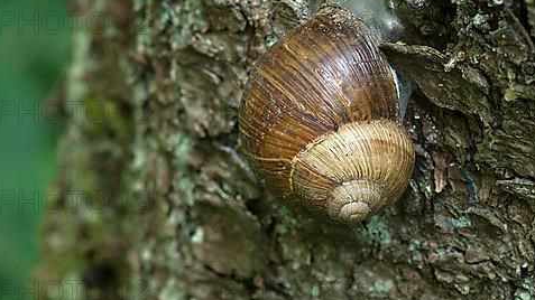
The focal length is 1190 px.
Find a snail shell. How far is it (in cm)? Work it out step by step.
Location: (328, 120)
Opposite edges: (305, 21), (350, 221)
Size in pixels = sqrt((350 - 305)^2 + (221 - 21)^2) = 205 px
True size ≈ 3.8 cm
Depth = focal length * true size / size in pixels = 1190 * 3.8 / 205 = 22.1 cm
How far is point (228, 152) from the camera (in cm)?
25.8
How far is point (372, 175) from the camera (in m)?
0.22
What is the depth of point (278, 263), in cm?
26.3
